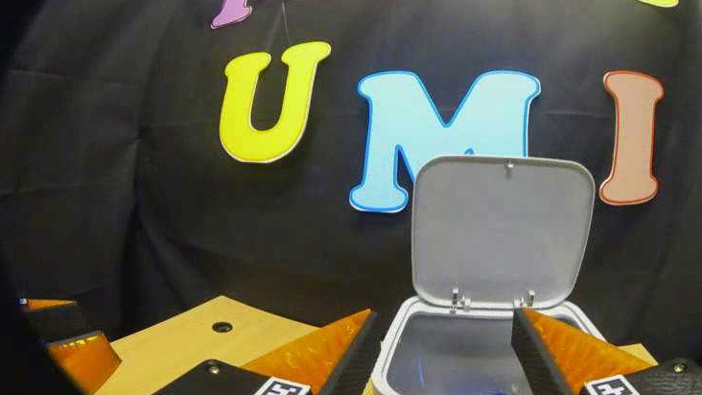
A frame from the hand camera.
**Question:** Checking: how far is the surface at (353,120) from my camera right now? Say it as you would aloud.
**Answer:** fifty-seven centimetres

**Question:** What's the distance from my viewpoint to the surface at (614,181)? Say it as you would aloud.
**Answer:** thirty-nine centimetres

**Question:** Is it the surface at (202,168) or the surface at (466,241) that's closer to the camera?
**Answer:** the surface at (466,241)

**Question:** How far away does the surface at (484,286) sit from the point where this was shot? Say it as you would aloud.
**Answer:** thirty centimetres

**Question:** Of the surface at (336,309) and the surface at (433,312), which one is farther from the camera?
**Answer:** the surface at (336,309)

